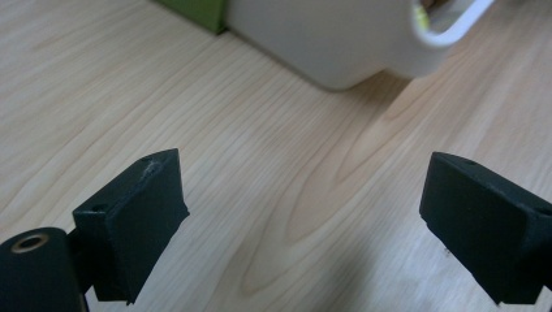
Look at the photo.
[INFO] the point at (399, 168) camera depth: 6 in
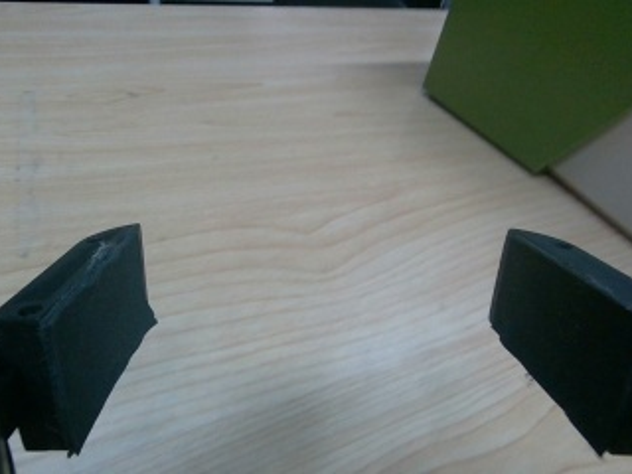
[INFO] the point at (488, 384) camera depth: 6 in
